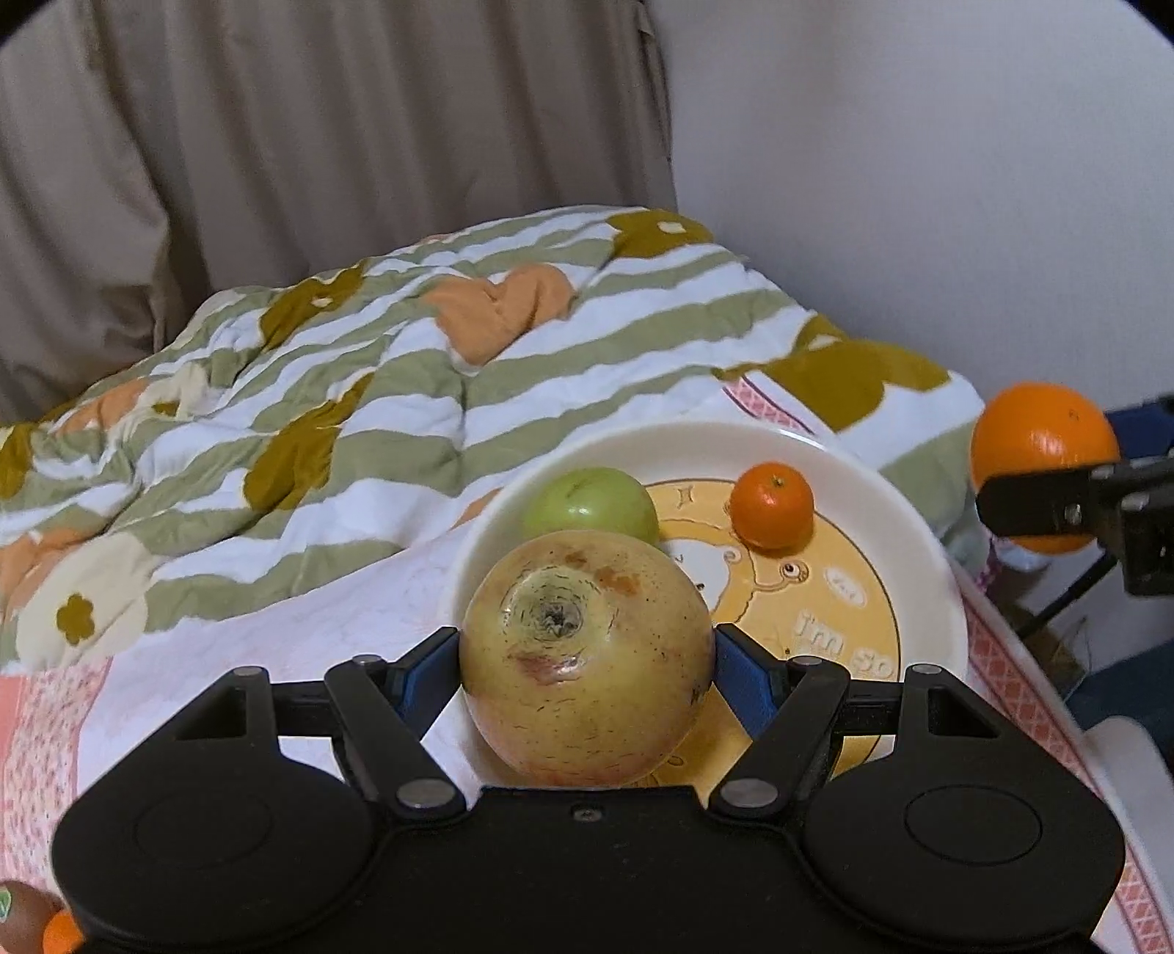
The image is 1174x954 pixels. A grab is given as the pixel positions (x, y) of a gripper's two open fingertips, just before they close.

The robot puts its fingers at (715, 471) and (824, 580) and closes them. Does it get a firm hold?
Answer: Yes

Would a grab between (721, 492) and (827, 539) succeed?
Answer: Yes

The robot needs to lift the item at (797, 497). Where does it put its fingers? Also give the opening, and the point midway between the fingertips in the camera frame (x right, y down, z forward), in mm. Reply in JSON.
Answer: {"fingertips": [[730, 475], [815, 569]], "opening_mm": 63, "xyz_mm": [81, 4, 236]}

